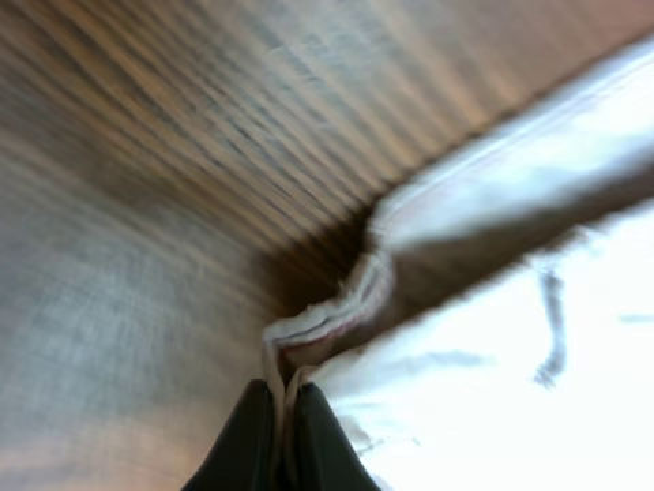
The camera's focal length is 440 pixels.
Quick one: depth of the surface at (233, 86) (mm)?
~96 mm
Of the surface at (199, 113) and the surface at (383, 169), which is a longer way from the camera?
The surface at (383, 169)
At what distance from the camera does the surface at (360, 67) appear (mm)?
~104 mm
What's the camera-distance offset of the surface at (568, 221) beyond the surface at (210, 108) (mm)?
~48 mm
Quick one: depth of the surface at (183, 22) (mm)?
~88 mm
Please determine how far apart the surface at (233, 86) and the surface at (360, 67) are. Use mm.
~30 mm
